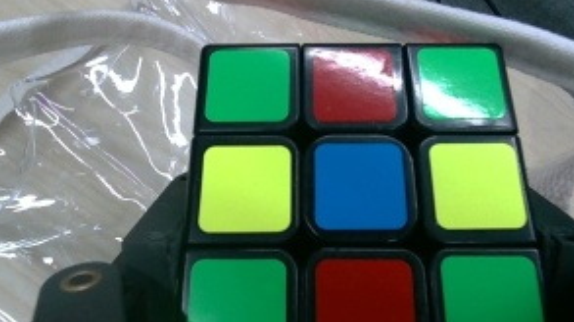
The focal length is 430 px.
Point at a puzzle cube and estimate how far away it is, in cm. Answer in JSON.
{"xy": [361, 213], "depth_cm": 6.7}
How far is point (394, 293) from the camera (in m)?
0.06
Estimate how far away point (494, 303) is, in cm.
6.3
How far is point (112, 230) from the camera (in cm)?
23.7
